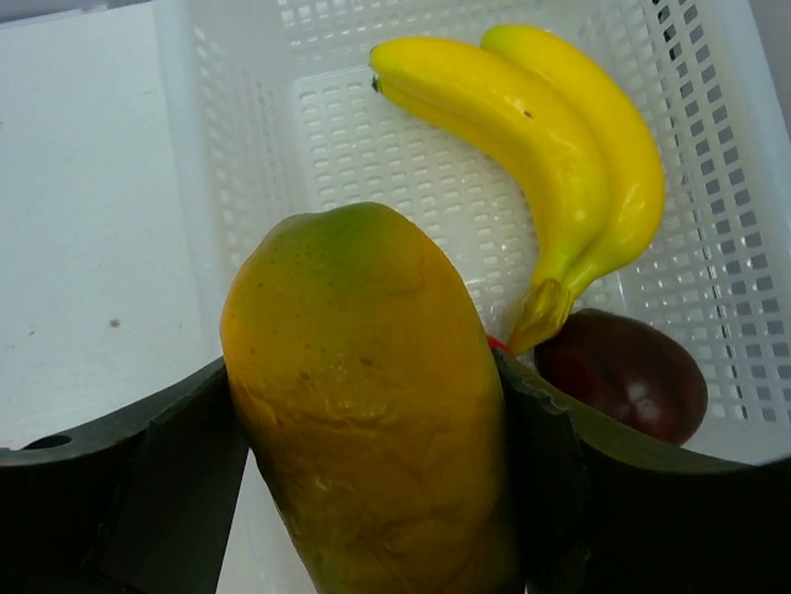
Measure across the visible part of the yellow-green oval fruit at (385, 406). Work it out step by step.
Physical size ≈ 5.6 cm
Opposite edges: (249, 434), (500, 384)
Size in the image = √((500 - 249)² + (434 - 384)²) = 256 px
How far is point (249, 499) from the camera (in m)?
0.208
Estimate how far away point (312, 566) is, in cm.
10.2
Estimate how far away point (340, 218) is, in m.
0.112
